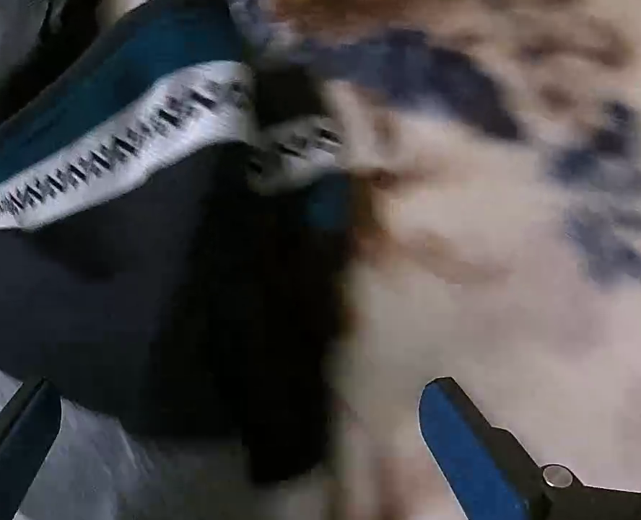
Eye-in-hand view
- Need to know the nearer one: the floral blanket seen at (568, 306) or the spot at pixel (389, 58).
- the floral blanket seen at (568, 306)
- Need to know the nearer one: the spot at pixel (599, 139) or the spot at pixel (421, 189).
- the spot at pixel (599, 139)
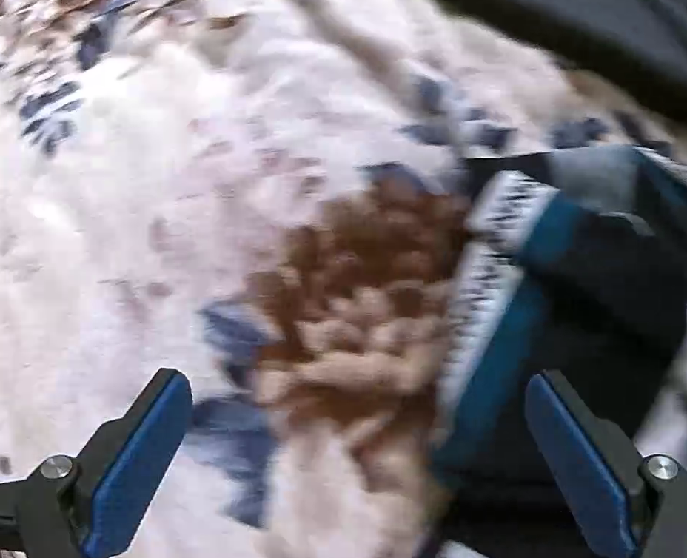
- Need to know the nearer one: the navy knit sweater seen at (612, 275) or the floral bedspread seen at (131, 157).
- the navy knit sweater
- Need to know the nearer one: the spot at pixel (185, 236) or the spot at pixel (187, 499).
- the spot at pixel (187, 499)
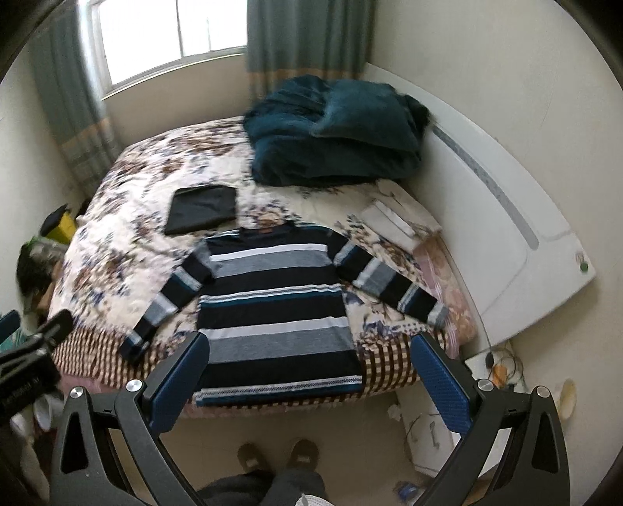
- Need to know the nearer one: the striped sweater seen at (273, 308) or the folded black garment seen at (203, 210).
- the striped sweater
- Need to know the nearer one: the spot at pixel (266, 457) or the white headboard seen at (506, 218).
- the white headboard seen at (506, 218)
